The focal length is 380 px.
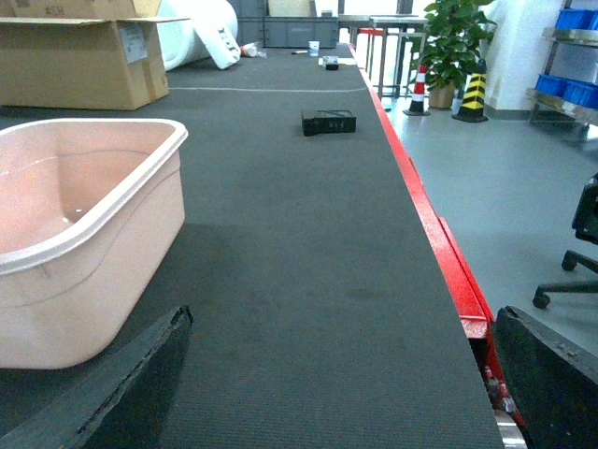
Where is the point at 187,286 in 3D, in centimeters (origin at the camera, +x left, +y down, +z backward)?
(13.7, 6.3, -43.4)

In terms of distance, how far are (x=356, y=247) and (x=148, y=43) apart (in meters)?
1.101

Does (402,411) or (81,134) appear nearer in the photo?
(402,411)

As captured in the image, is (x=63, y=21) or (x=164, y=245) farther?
(x=63, y=21)

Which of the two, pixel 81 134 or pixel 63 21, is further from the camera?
pixel 63 21

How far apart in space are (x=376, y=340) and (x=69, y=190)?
46.9 cm

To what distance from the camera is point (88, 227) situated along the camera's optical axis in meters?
0.270

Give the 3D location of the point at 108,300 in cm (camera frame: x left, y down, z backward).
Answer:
(17.4, 6.0, -33.2)

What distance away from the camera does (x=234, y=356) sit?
1.149 feet

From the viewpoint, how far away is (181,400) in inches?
12.33

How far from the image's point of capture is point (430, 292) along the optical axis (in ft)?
1.403

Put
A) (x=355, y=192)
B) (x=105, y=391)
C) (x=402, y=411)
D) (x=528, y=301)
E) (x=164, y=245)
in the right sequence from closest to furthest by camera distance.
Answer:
(x=105, y=391) < (x=402, y=411) < (x=164, y=245) < (x=355, y=192) < (x=528, y=301)

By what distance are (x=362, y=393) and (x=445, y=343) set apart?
102mm

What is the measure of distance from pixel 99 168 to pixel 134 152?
0.059 m

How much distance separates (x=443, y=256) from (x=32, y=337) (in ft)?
1.459

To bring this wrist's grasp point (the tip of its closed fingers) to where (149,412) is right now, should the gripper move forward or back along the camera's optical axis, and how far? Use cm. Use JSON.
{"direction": "back", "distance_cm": 1.8}

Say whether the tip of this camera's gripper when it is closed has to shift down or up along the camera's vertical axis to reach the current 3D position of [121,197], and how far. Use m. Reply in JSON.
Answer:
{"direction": "up", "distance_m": 0.052}

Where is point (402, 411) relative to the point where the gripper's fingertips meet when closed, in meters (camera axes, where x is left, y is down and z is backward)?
(-0.070, 0.123, -0.204)

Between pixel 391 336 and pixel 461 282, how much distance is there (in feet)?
0.432

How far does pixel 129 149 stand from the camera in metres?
0.511

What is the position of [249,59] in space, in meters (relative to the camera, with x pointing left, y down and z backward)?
(0.344, -1.058, -2.280)

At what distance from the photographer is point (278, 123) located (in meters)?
1.037

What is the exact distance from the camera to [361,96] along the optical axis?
1.328m

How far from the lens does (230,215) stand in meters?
0.585

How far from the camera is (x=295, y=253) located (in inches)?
19.55

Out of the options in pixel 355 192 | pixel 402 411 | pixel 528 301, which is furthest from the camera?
pixel 528 301

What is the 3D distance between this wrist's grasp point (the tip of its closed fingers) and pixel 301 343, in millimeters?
277
